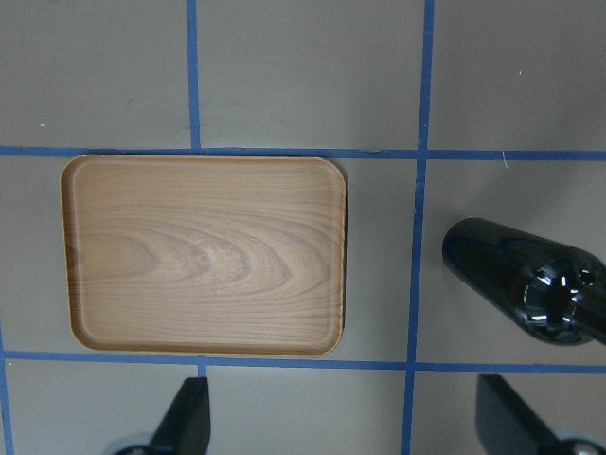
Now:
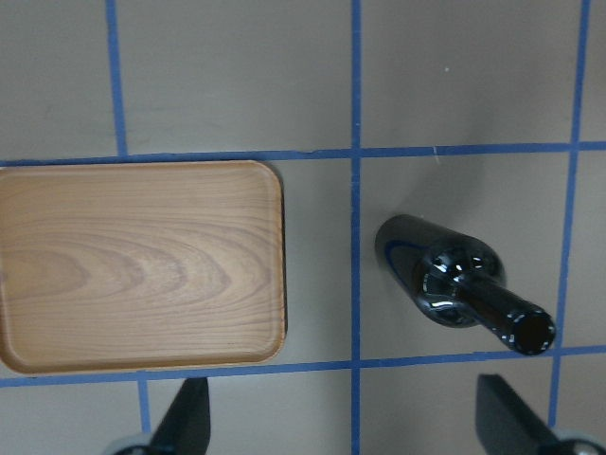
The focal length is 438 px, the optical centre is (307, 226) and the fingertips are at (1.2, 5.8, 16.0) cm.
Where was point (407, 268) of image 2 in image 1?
[493, 276]
